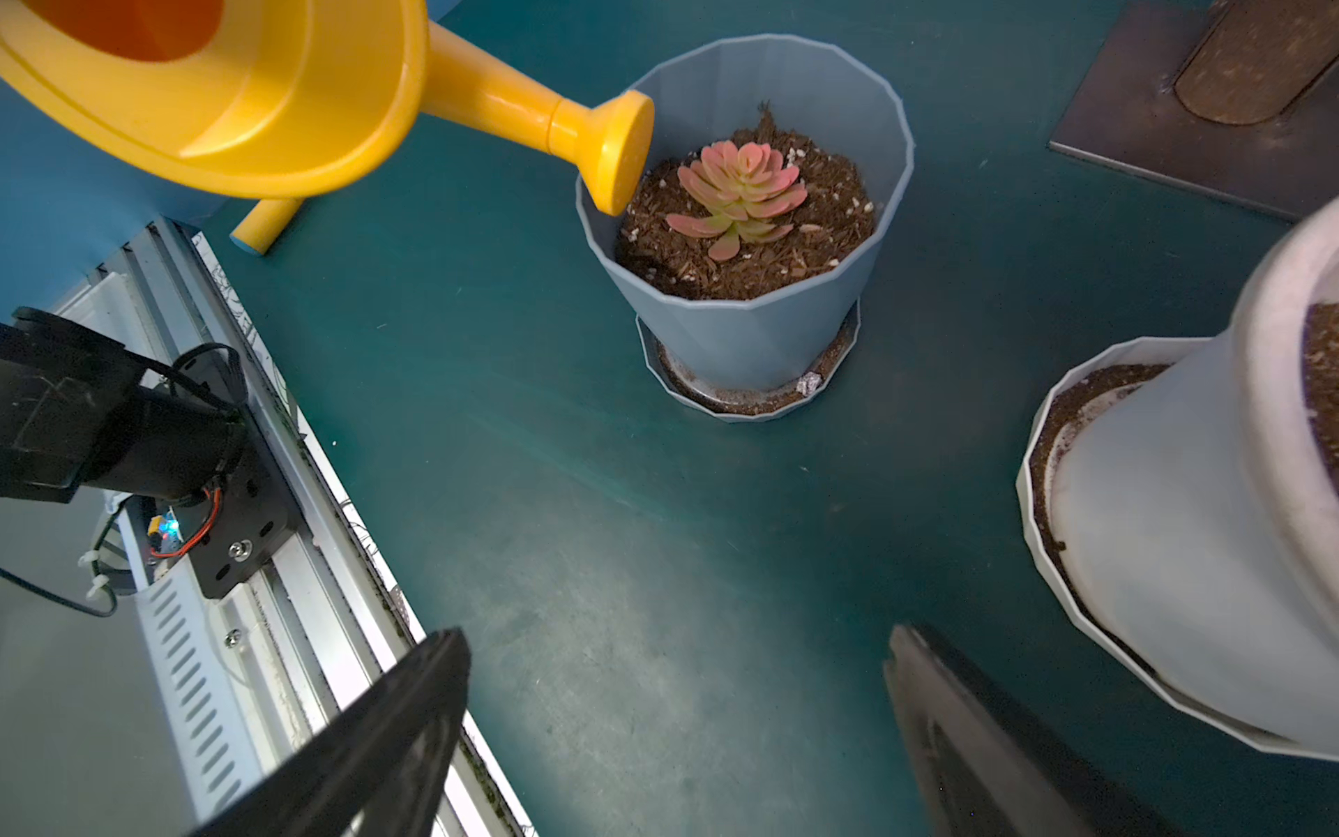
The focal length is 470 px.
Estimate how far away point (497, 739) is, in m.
0.252
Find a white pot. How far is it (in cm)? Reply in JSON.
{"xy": [1192, 498], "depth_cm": 15.0}
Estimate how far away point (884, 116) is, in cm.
21.4
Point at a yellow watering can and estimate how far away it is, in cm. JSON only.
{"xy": [248, 97], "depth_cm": 12.3}
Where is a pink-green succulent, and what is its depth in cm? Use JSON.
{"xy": [736, 181], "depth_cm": 22.4}
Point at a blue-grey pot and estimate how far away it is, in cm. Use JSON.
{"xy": [750, 344], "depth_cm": 20.5}
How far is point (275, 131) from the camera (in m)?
0.128
